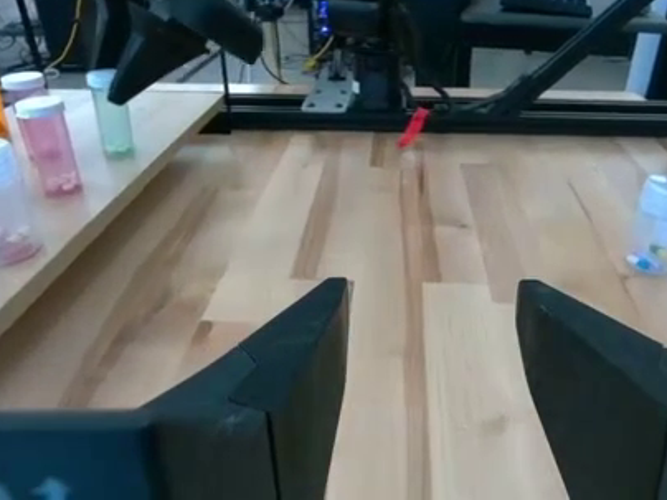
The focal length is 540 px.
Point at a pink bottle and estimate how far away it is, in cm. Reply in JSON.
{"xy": [38, 111], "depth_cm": 33.3}
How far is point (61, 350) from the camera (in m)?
0.292
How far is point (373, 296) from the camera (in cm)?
34.0
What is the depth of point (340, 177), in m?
0.493
